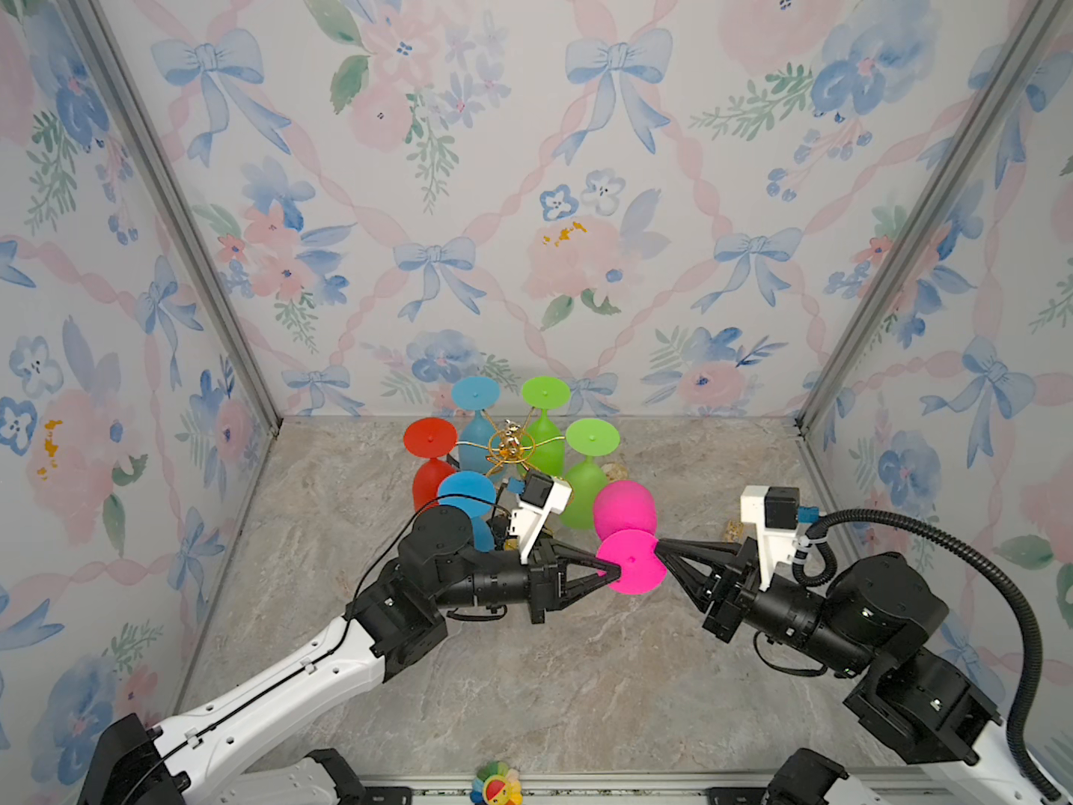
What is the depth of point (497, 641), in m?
0.921
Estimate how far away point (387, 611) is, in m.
0.546
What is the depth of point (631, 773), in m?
0.806
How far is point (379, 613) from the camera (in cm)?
54.3
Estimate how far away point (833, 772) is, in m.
0.664
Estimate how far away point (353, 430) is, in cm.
121.4
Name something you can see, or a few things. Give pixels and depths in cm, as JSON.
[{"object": "rainbow flower toy", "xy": [496, 792], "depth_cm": 76.6}]
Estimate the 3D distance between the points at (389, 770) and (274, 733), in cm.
39.4
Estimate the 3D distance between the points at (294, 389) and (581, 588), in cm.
87.0
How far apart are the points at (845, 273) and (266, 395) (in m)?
1.157
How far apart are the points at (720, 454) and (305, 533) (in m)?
0.852
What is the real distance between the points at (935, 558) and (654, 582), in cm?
62.1
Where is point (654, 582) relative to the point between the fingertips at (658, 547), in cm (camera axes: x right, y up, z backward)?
0.0, -3.9, -1.3
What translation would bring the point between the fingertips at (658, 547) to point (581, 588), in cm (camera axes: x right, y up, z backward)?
-7.8, -4.7, -1.5
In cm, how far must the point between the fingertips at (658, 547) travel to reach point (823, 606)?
15.8
